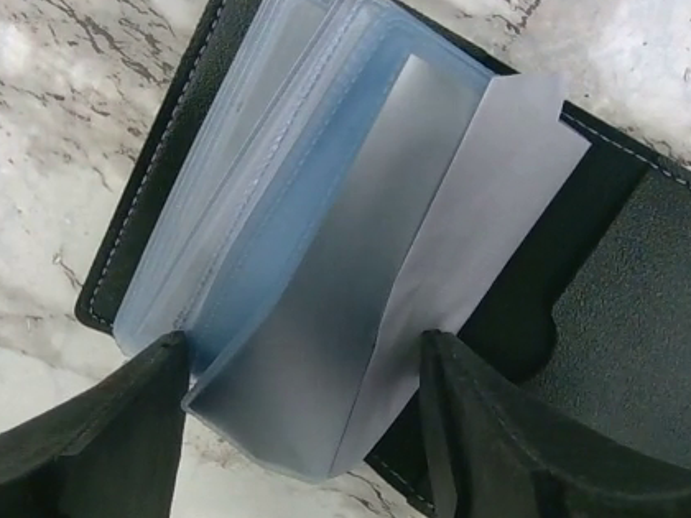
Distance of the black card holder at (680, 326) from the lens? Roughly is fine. 15 cm
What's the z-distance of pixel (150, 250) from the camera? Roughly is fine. 16 cm
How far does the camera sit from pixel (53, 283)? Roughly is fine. 17 cm
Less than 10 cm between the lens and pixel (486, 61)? Nope
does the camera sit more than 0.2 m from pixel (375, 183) Nope
